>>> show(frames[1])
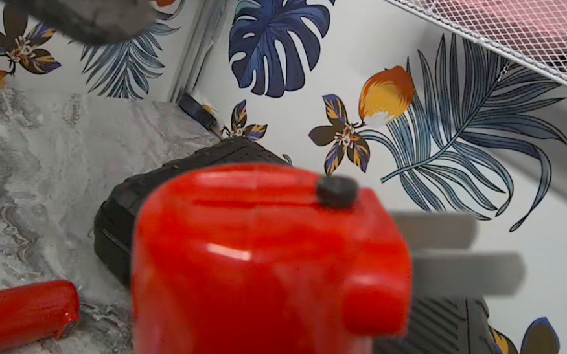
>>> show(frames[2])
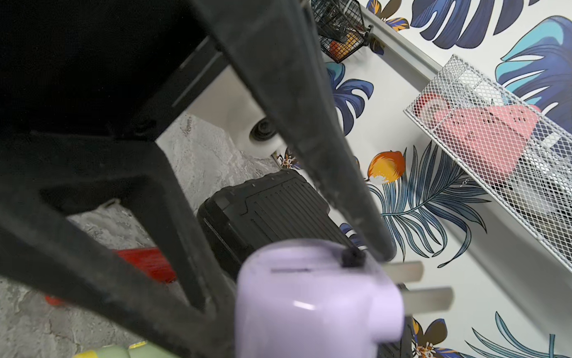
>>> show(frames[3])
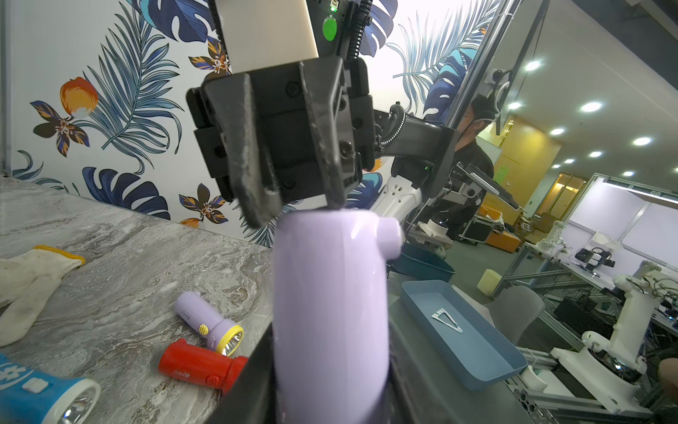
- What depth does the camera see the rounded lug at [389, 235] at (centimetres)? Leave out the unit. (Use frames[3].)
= 7.9
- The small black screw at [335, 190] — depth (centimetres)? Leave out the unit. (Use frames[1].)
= 7.6
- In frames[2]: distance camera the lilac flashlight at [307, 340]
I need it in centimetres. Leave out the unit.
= 5.9
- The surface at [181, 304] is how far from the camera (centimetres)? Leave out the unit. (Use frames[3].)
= 38.2
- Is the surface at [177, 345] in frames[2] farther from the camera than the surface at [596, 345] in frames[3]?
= no
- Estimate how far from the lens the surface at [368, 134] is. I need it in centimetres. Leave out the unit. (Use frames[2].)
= 67.3
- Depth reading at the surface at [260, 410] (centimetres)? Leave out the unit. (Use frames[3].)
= 6.2
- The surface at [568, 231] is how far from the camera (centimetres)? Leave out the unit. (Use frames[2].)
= 31.7
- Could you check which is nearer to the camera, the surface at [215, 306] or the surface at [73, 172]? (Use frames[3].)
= surface at [215, 306]
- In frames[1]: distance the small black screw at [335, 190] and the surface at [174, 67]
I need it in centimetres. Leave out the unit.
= 81.9
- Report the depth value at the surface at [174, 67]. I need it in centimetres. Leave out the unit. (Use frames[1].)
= 83.6
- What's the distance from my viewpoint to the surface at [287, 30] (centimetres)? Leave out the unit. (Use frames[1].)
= 74.8
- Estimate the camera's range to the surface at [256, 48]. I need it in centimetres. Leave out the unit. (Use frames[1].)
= 80.1
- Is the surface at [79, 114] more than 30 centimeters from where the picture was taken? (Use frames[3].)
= yes
